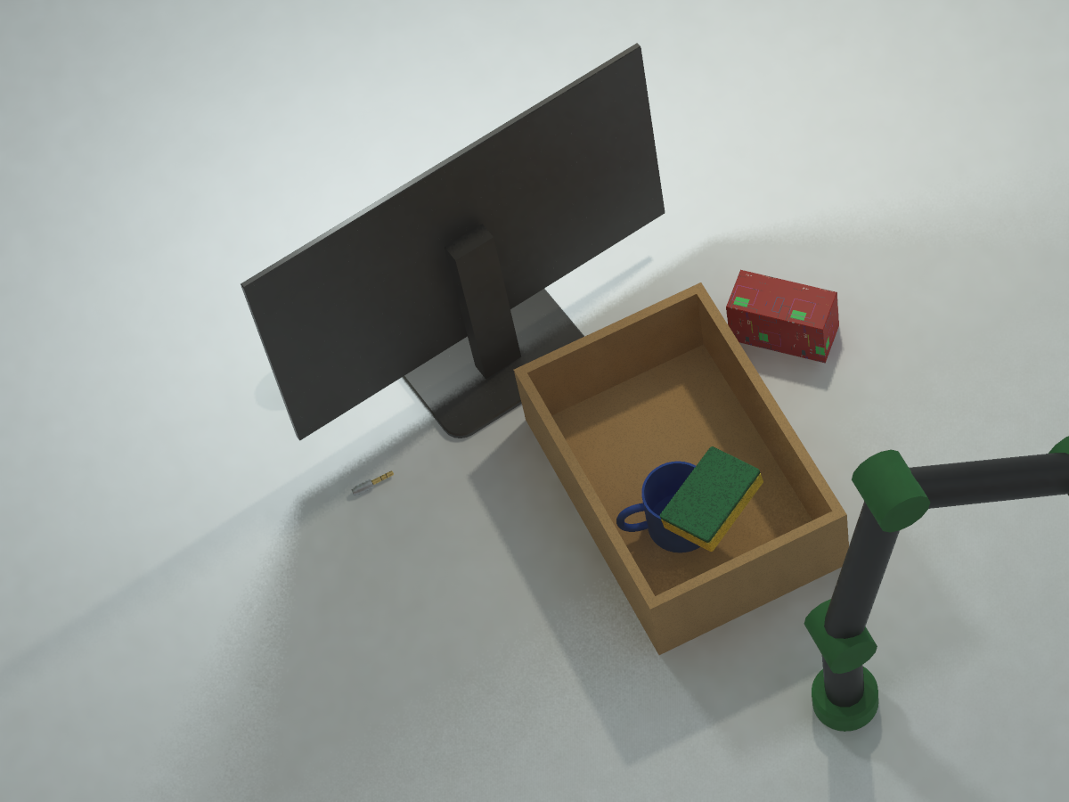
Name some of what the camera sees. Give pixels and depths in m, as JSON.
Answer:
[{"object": "monitor", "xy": [463, 261], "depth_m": 3.578}, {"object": "box", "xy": [783, 315], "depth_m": 3.708}]

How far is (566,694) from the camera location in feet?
11.672

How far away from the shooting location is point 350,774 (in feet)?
11.603

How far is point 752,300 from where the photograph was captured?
372.6cm

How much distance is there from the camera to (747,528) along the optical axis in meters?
3.642

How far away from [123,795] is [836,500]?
3.025ft

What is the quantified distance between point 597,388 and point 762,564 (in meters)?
0.380

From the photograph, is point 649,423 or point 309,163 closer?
point 649,423

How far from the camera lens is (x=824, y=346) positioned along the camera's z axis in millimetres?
3723

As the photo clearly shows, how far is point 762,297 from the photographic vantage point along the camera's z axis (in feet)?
12.226

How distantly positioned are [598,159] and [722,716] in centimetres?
69.6

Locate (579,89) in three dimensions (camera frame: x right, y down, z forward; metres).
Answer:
(0.053, -0.368, 3.512)

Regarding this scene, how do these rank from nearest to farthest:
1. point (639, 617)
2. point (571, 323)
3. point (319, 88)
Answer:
1. point (639, 617)
2. point (571, 323)
3. point (319, 88)

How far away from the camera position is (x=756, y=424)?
3699mm

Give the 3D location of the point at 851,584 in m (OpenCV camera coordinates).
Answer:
(0.346, 0.200, 3.247)

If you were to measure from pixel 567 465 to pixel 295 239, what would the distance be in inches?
23.20

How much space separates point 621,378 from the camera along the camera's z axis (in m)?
3.766
